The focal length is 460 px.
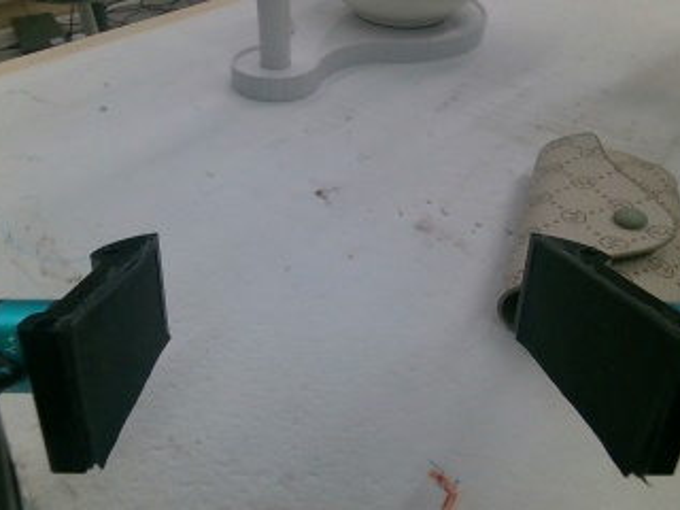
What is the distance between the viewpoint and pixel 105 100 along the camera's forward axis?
0.277 meters

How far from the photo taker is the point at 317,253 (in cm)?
19.5

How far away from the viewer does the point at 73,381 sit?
64 mm

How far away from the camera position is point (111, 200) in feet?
0.688

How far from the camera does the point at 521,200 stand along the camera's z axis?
0.761 feet

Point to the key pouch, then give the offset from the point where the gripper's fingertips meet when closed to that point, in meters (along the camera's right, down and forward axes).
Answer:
(608, 217), offset (0.098, -0.021, 0.063)

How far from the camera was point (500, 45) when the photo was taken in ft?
1.241

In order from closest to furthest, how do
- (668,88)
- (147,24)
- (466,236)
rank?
(466,236)
(668,88)
(147,24)

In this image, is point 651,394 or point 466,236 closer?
point 651,394

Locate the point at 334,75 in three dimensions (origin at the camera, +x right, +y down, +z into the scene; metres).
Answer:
(-0.004, -0.125, 0.321)

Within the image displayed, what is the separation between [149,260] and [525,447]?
4.81 inches

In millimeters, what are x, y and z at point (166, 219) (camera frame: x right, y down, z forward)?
(-79, -16, 203)

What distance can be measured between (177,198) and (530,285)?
16.7 cm

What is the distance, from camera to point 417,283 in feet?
0.616

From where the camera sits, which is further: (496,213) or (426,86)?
(426,86)

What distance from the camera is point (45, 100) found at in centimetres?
27.4

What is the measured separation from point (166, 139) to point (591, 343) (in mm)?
233

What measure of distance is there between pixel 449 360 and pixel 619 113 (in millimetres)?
235
